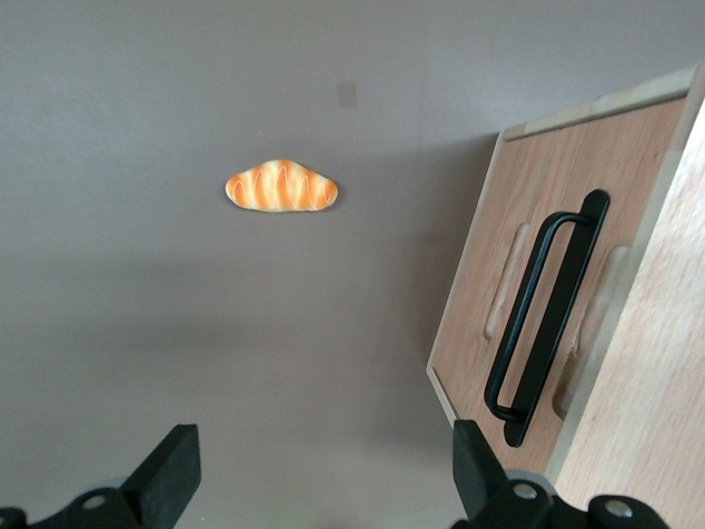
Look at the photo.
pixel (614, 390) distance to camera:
26.6 centimetres
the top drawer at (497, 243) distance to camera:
47.1 centimetres
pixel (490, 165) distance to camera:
55.4 centimetres
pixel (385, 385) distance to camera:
61.1 centimetres
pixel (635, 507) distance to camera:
9.1 centimetres
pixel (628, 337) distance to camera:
26.1 centimetres
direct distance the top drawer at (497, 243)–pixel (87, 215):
50.8 centimetres
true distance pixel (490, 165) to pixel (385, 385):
33.2 centimetres
